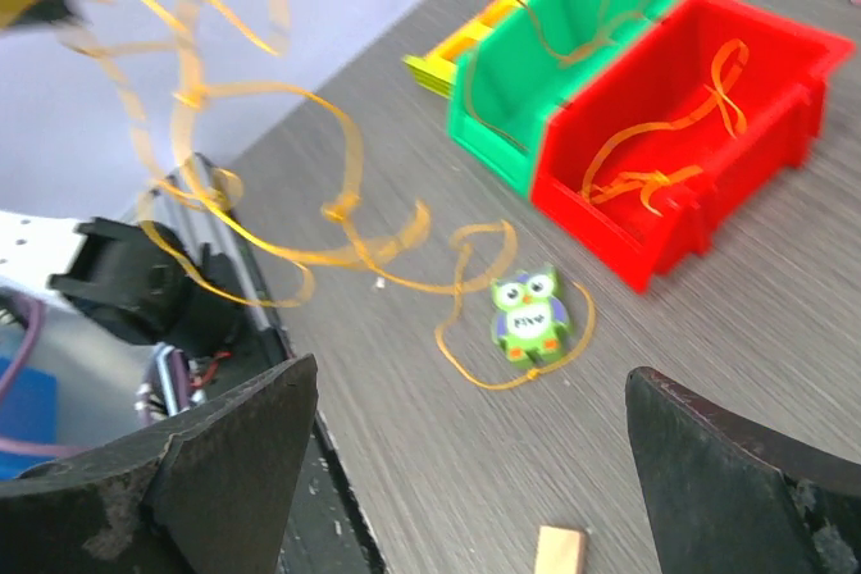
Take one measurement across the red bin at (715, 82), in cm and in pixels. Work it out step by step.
True size ≈ 12.8 cm
Edges: (627, 51), (754, 191)
Size in the image = sqrt((754 - 627)^2 + (191 - 51)^2) = 189 px
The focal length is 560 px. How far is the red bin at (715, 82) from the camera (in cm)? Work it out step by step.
Distance = focal length * true size / size in the image = 560 * 12.8 / 189 = 37.9 cm
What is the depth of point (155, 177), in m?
0.717
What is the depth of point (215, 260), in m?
0.587
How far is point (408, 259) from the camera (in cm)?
48.8
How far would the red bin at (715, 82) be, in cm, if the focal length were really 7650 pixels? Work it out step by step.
Distance = focal length * true size / size in the image = 7650 * 12.8 / 189 = 518.1 cm
